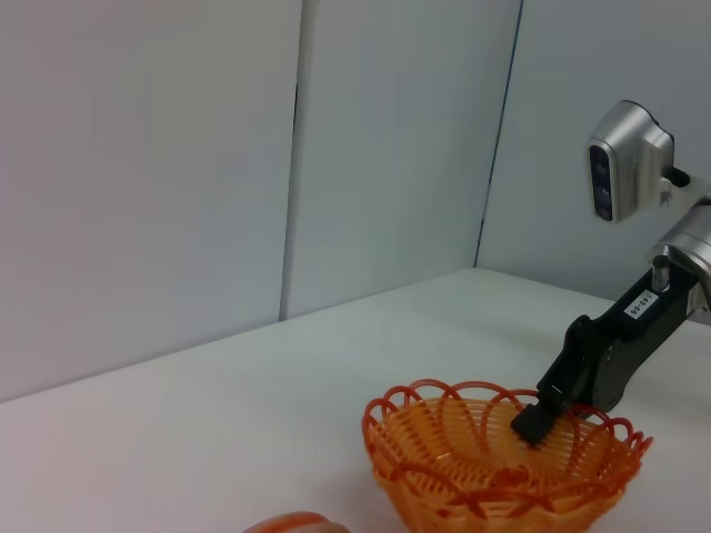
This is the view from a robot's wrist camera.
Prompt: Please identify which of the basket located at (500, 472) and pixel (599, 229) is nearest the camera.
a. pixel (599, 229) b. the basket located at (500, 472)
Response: b. the basket located at (500, 472)

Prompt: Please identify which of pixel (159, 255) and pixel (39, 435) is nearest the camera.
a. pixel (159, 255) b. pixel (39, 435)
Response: b. pixel (39, 435)

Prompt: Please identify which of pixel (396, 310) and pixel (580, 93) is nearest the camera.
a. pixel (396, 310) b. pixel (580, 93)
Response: a. pixel (396, 310)

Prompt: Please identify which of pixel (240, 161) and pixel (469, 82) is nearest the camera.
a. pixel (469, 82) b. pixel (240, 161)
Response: b. pixel (240, 161)

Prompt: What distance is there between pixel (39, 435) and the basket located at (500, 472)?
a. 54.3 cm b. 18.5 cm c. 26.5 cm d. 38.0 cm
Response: c. 26.5 cm

